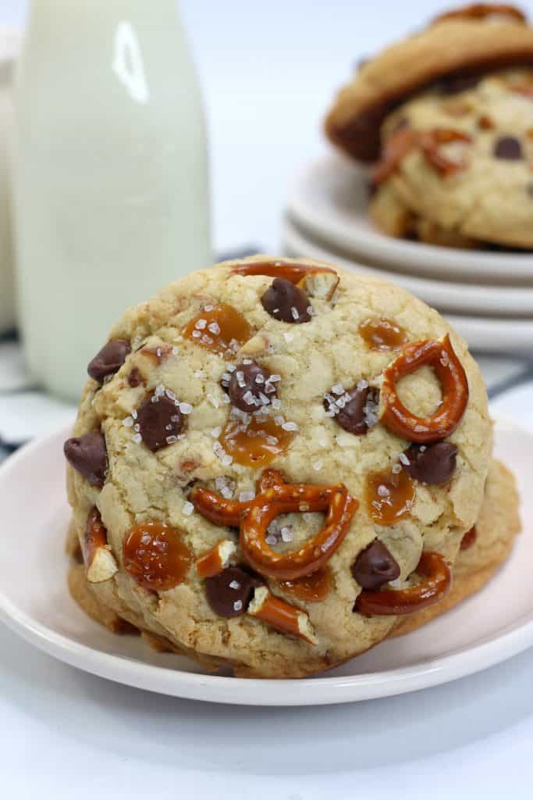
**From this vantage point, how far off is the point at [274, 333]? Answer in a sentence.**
By my estimate, the point at [274, 333] is 35.7 centimetres from the camera.

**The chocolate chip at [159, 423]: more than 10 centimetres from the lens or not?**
yes

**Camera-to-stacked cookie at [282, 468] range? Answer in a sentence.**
From the viewpoint of this photo, the stacked cookie at [282, 468] is 34.4 centimetres away.

